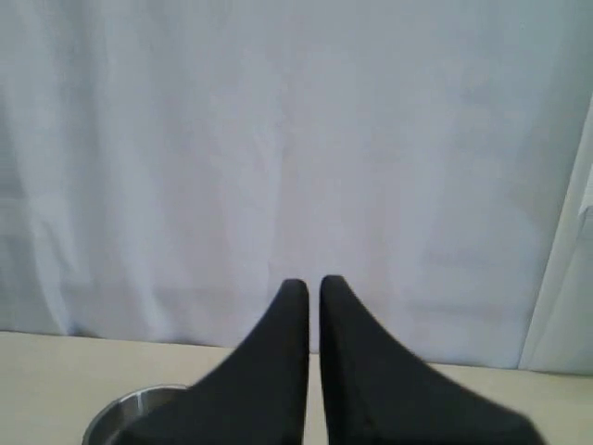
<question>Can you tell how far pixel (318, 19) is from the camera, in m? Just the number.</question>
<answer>0.69</answer>
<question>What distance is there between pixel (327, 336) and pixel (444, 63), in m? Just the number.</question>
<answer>0.68</answer>
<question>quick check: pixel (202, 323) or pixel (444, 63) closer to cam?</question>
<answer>pixel (444, 63)</answer>
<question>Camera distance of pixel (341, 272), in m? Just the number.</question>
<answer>0.82</answer>
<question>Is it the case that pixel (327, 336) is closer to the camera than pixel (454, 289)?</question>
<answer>Yes.</answer>
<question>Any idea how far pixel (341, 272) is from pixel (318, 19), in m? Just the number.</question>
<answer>0.42</answer>
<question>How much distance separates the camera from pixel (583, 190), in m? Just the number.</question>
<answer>0.72</answer>
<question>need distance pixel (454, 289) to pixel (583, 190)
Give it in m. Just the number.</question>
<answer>0.26</answer>
